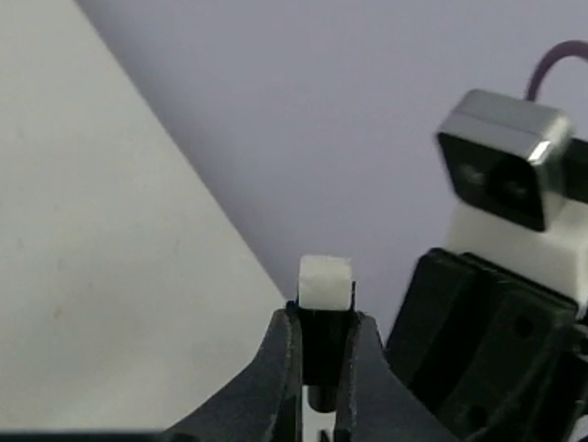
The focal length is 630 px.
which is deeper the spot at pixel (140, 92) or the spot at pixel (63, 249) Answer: That would be the spot at pixel (140, 92).
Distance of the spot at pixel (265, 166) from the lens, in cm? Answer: Approximately 79.7cm.
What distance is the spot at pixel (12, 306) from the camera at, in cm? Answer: Close to 48.9cm.
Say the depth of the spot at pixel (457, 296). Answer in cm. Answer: It's about 21.4cm away.
